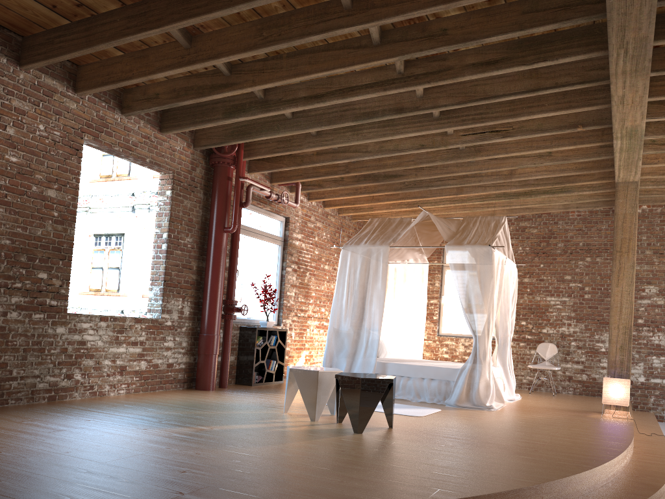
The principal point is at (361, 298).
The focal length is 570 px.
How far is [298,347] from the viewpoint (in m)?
9.92

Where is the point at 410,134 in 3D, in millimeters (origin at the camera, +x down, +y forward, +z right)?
(-1942, 6777, 580)

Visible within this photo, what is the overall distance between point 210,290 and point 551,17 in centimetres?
498

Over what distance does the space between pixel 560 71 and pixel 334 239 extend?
6.07 meters

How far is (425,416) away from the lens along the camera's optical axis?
6.31 meters

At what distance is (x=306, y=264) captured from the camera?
10.1 m

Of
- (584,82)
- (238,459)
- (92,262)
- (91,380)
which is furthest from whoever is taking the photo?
(92,262)

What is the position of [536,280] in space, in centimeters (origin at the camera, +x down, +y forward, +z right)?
(-35, 1062, 326)

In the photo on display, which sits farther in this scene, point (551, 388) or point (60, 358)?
point (551, 388)

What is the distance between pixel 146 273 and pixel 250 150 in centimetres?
1505

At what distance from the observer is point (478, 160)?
26.9 ft

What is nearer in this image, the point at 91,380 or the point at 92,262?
the point at 91,380

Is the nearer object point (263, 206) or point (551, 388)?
point (263, 206)

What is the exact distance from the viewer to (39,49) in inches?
202

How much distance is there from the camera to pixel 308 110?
6.68 metres

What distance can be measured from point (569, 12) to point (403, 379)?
486cm

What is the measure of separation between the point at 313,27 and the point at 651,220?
7.59 metres

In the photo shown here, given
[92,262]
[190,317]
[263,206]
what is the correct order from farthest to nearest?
[92,262] → [263,206] → [190,317]

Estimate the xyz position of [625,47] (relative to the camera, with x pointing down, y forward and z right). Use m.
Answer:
(-1.86, 4.25, 1.95)

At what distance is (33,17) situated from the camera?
4919 mm

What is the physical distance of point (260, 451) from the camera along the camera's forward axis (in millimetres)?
4076

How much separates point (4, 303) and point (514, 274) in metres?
6.77

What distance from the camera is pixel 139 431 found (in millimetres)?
4485
